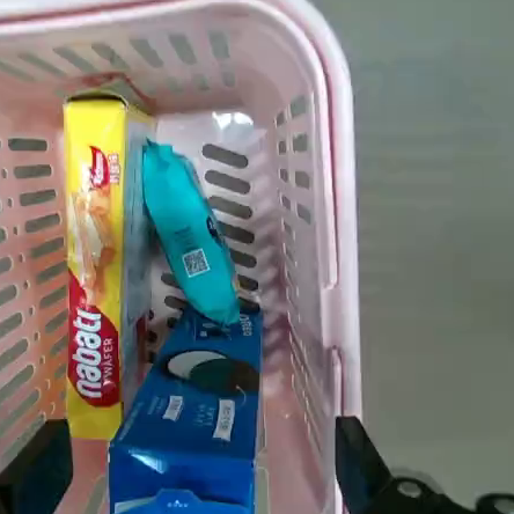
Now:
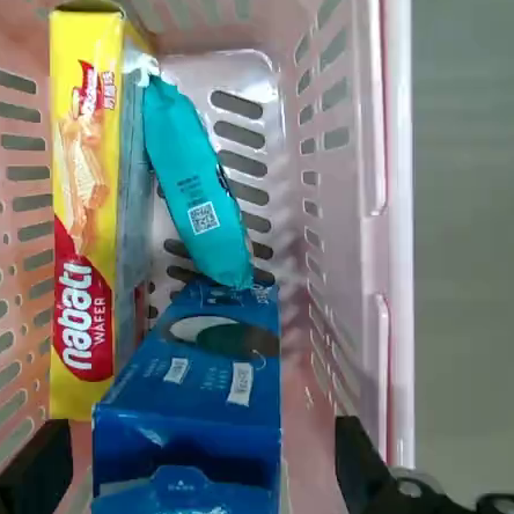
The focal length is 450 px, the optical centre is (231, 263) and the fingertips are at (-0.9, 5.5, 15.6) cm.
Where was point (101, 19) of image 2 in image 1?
[107, 111]
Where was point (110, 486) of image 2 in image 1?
[123, 504]
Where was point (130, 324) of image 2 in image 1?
[133, 354]
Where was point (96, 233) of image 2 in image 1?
[105, 286]
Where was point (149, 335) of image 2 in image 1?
[151, 369]
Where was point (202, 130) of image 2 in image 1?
[193, 186]
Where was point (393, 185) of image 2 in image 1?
[342, 268]
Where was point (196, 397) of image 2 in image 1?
[189, 433]
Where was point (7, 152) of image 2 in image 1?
[25, 208]
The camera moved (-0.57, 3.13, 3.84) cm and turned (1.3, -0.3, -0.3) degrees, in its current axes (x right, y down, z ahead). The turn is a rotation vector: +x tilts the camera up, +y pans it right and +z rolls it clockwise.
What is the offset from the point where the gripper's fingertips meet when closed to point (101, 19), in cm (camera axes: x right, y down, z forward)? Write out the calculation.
Match in image 1: (107, 111)
Lens distortion: small
With the camera's turn undone = (107, 111) rotated by (-1.3, 0.3, 0.3) degrees = (111, 122)
Shift in y = 122 - 19 = 103 px
Pixels from centre = 122 - 263 = -141 px
Depth = (focal length × move down - pixels from centre × move ahead) / shift = (450 × 3.13 - (-141) × 3.84) / 103 = (1408.5 - (-541.44)) / 103 = 1949.94 / 103 = 18.9 cm
Right of the camera ≈ -5.5 cm
Down from the camera ≈ -10.4 cm
From the fingertips = (right, down, depth) - fingertips = (-5.5, -10.4, 18.9) - (-0.9, 5.5, 15.6) = (-4.6, -15.9, 3.3) cm
Between the fingers? no
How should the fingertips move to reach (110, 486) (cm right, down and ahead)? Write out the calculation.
Match in image 1: (123, 504)
Lens distortion: small
With the camera's turn undone = (123, 504) rotated by (-1.3, 0.3, 0.3) degrees = (123, 516)
Shift in y = 516 - 486 = 30 px
Pixels from centre = 516 - 263 = 253 px
Depth = (focal length × move down - pixels from centre × move ahead) / shift = (450 × 3.13 - 253 × 3.84) / 30 = (1408.5 - 971.52) / 30 = 436.98 / 30 = 14.6 cm
Right of the camera = (x - centre x) × depth / focal length = (110 - 231) × 14.6 / 450 = -3.9 cm
Down from the camera = (y - centre y) × depth / focal length = (486 - 263) × 14.6 / 450 = 7.2 cm
From the fingertips = (right, down, depth) - fingertips = (-3.9, 7.2, 14.6) - (-0.9, 5.5, 15.6) = (-3.0, 1.7, -1.0) cm
Between the fingers? maybe
